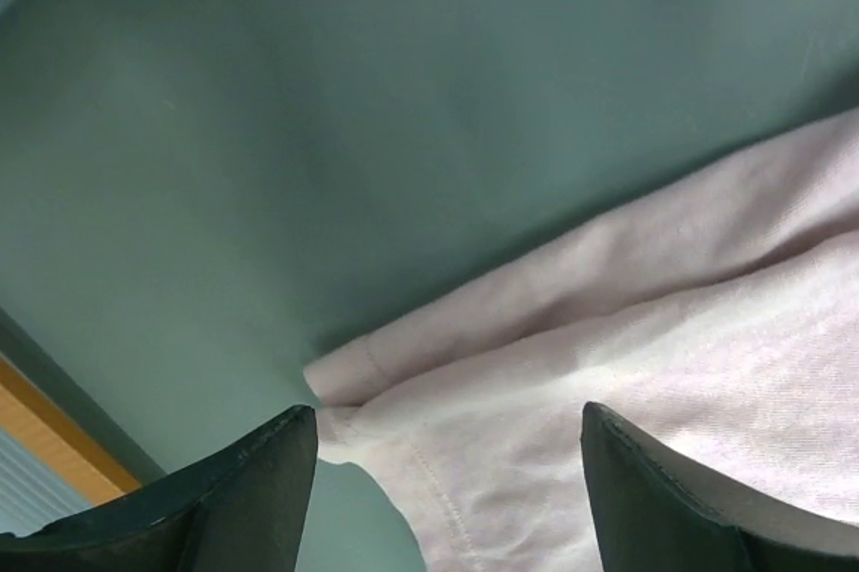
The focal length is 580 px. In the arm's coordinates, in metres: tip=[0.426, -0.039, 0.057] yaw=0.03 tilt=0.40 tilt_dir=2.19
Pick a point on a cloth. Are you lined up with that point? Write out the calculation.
Cloth: at (730, 306)
Going straight down, the gripper lands at: (470, 358)
Offset right in the picture ~ 0.067 m
Offset up in the picture ~ 0.026 m
Picture right, in the arm's axes = (cos(yaw), sin(yaw)) = (cos(0.03), sin(0.03)) = (1.000, 0.030)
Picture up, in the arm's axes = (-sin(yaw), cos(yaw)) = (-0.030, 1.000)
Move = offset right * picture right + offset up * picture up = 0.067 * (1.000, 0.030) + 0.026 * (-0.030, 1.000) = (0.066, 0.028) m
Goal = tip + move = (0.426, -0.039) + (0.066, 0.028) = (0.492, -0.011) m
Length of the move = sqrt(0.066**2 + 0.028**2) = 0.072 m
Lined up (within 0.02 m)? 0.072 >= 0.02, so no
